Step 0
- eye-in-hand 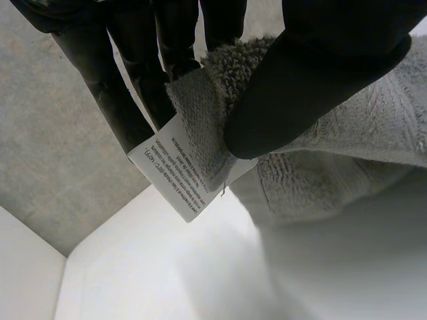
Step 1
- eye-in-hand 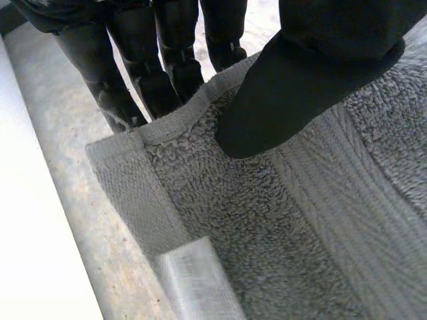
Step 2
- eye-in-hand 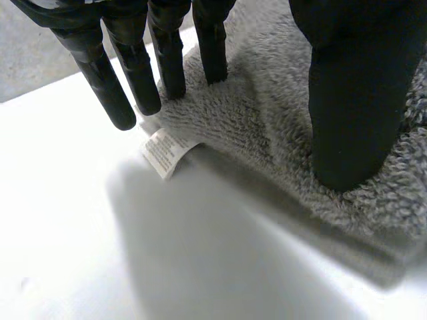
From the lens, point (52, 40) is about 51.0 centimetres away.
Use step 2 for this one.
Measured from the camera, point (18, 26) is 47.6 centimetres away.
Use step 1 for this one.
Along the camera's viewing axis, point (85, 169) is 67.7 centimetres out.
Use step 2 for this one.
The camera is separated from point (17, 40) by 48.3 centimetres.
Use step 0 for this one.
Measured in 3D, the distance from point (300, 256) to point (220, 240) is 12.8 centimetres.
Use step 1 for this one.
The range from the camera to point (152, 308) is 50.5 centimetres.
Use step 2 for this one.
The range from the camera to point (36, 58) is 50.8 centimetres.
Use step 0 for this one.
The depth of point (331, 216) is 29.4 centimetres.
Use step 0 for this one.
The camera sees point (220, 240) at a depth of 37.5 centimetres.
